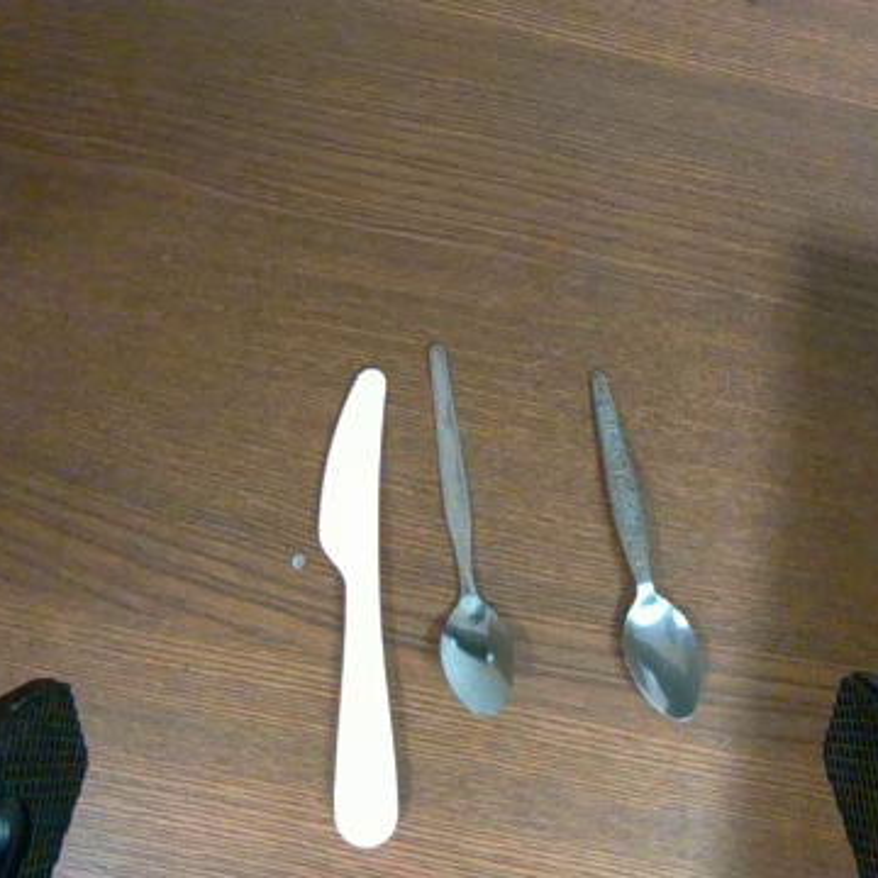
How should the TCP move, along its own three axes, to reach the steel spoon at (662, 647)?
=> Right: 7.6 centimetres / down: 12.8 centimetres / forward: 16.2 centimetres.
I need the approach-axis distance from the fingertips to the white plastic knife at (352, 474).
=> Around 19.9 centimetres.
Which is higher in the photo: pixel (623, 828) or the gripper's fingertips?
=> The gripper's fingertips.
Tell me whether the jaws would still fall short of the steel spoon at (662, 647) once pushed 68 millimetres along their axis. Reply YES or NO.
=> YES.
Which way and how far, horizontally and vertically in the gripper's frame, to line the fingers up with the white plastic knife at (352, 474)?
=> Left: 4.2 centimetres / down: 7.5 centimetres.
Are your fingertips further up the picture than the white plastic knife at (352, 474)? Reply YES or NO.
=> NO.
